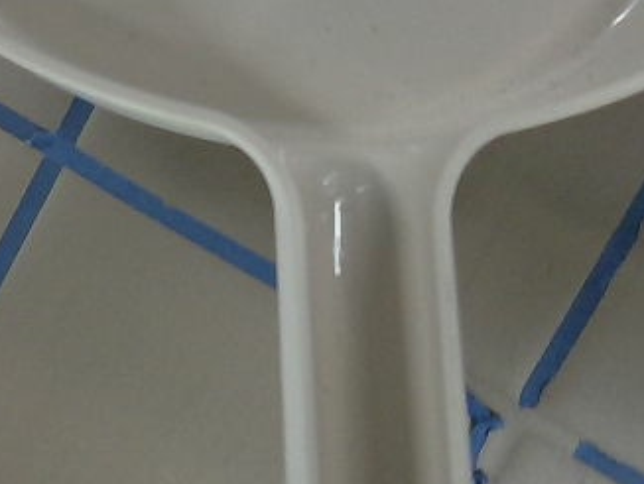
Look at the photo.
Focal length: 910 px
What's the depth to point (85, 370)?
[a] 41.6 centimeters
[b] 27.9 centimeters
[a]
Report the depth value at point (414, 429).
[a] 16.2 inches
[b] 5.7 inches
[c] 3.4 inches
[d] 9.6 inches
[b]
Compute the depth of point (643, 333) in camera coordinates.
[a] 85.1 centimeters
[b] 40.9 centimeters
[b]
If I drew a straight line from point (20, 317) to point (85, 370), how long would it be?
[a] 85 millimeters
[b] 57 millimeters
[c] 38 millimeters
[c]
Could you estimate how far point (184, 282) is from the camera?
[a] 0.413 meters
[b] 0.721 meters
[a]
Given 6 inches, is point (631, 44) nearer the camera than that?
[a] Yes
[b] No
[b]
